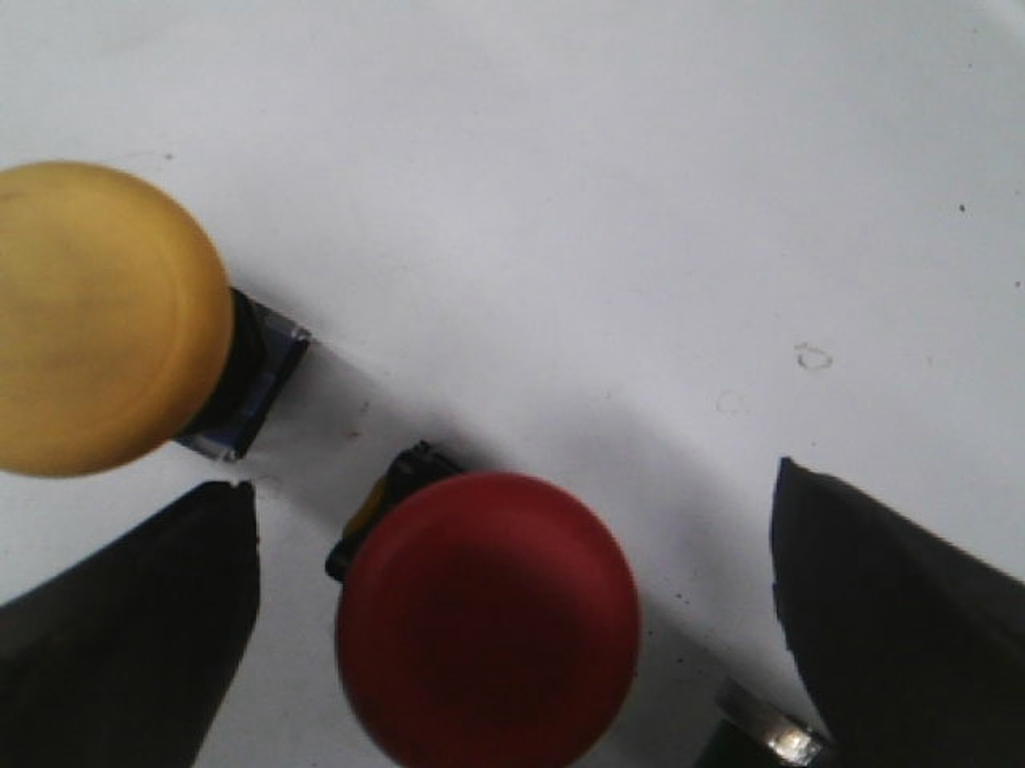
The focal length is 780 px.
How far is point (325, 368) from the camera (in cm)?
17.2
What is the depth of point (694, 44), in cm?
19.3
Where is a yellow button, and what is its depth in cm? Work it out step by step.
Position in the image: (116, 295)
Endpoints: (116, 172), (116, 464)
Size in pixels = 464 − 172 = 292 px
Physical size ≈ 3.6 cm
Distance = focal length × physical size / size in pixels = 780 × 3.6 / 292 = 9.6 cm
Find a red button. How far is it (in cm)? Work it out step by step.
Position in the image: (489, 615)
Endpoints: (338, 620), (639, 620)
Size in pixels = 639 − 338 = 301 px
Physical size ≈ 3.8 cm
Distance = focal length × physical size / size in pixels = 780 × 3.8 / 301 = 9.8 cm
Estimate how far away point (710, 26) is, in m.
0.194
